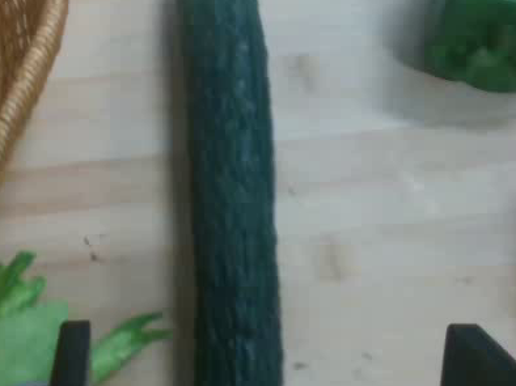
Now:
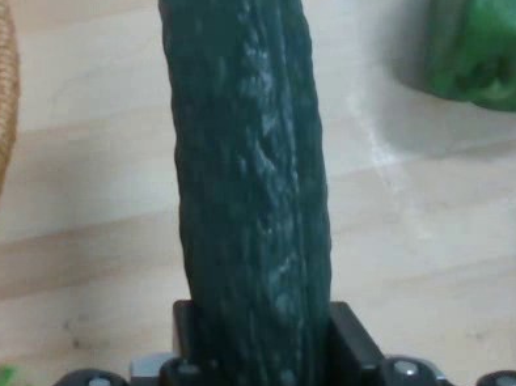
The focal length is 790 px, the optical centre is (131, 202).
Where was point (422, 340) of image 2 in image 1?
[410, 278]
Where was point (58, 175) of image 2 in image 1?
[91, 115]
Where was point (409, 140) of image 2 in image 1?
[408, 111]
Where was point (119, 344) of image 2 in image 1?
[132, 258]
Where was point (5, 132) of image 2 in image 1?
[52, 35]
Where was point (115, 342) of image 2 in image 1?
[129, 256]
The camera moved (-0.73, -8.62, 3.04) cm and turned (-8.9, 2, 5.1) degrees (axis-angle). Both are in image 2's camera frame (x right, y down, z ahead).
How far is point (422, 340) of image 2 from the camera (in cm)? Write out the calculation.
Match in image 1: (410, 278)
Lens distortion: small
Corrected for the turn = (410, 278) rotated by (8.9, -2, -5.1) degrees = (379, 131)
Parallax in y = 131 - 340 = -209 px
Pixels from centre = 131 - 202 = -71 px
Depth = (focal length * move down - pixels from centre * move ahead) / parallax = (790 * (-8.62) - (-71) * 3.04) / (-209) = (-6809.8 - (-215.84)) / (-209) = -6593.96 / (-209) = 31.6 cm
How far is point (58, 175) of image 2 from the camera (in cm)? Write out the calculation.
Match in image 1: (91, 115)
Lens distortion: small
Corrected for the turn = (91, 115) rotated by (8.9, -2, -5.1) degrees = (48, -7)
Parallax in y = -7 - 175 = -182 px
Pixels from centre = -7 - 202 = -209 px
Depth = (focal length * move down - pixels from centre * move ahead) / parallax = (790 * (-8.62) - (-209) * 3.04) / (-182) = (-6809.8 - (-635.36)) / (-182) = -6174.44 / (-182) = 33.9 cm
